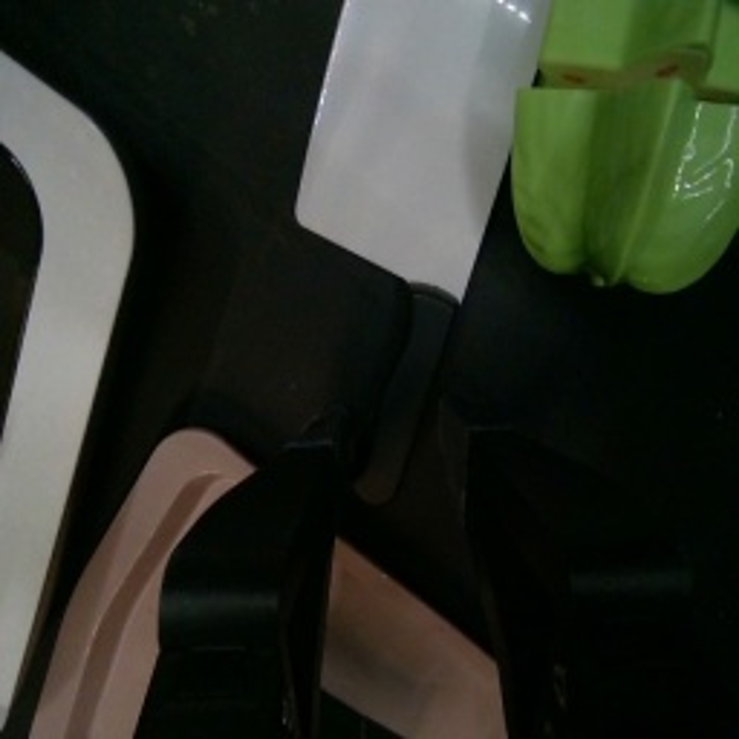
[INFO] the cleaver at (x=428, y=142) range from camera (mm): 122
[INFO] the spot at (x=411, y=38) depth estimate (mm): 118
